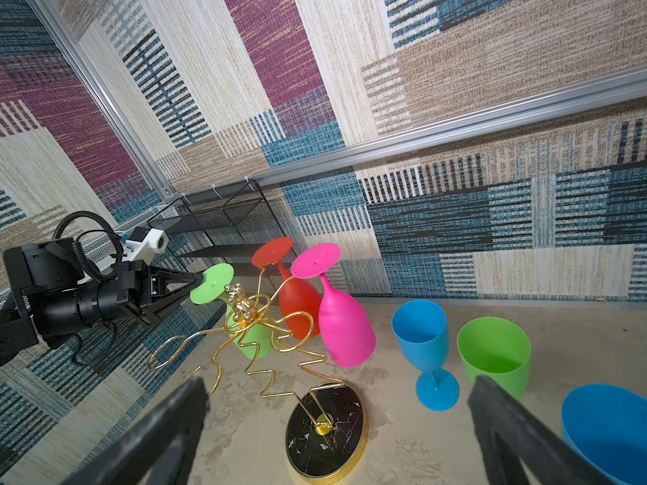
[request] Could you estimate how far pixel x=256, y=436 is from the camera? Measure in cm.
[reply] It's roughly 56.2 cm from the lens.
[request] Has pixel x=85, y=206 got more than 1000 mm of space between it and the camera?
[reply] Nope.
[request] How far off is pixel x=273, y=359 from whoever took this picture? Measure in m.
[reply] The camera is 0.712 m from pixel x=273, y=359.
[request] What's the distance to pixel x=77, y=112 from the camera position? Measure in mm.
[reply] That's 747 mm.
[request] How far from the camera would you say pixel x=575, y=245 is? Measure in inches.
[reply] About 19.0 in from the camera.
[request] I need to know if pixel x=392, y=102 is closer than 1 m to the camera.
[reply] Yep.
